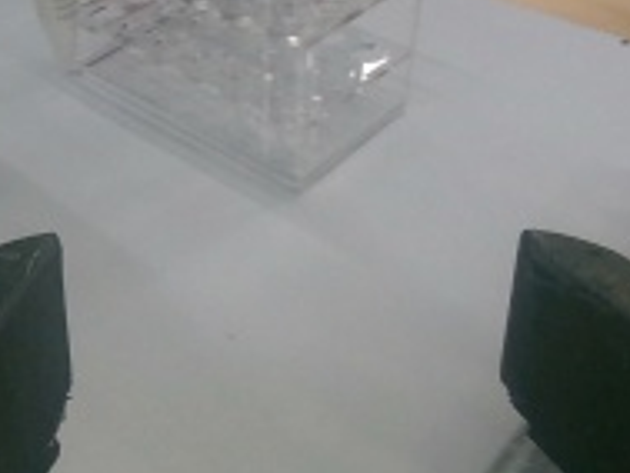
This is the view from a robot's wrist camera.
**How far apart are the point at [378, 384] and the point at [171, 244] in real space, point to point? Answer in a sentence.**
The real-world distance between the point at [378, 384] and the point at [171, 244] is approximately 4.0 inches.

**How far apart are the point at [458, 444] and the point at [348, 211] in real space, point to point? Answer in a sentence.**
The real-world distance between the point at [458, 444] and the point at [348, 211] is approximately 4.5 inches.

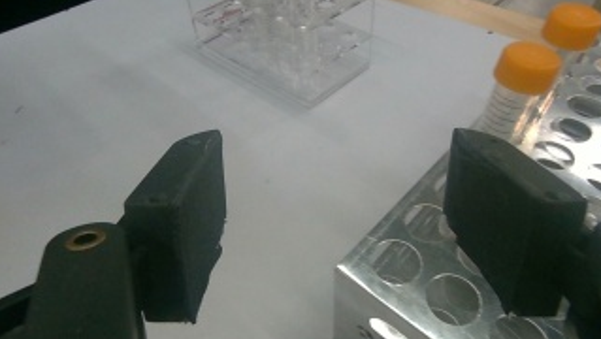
**How far apart are the point at [422, 292] and the point at [298, 59] in real space, point to point? Answer in a sentence.**
The real-world distance between the point at [422, 292] and the point at [298, 59] is approximately 8.5 inches.

**How far apart are the point at [51, 21] and the point at [285, 27] in real space, point to point? Answer in a sentence.**
The real-world distance between the point at [51, 21] and the point at [285, 27] is approximately 12.4 inches.

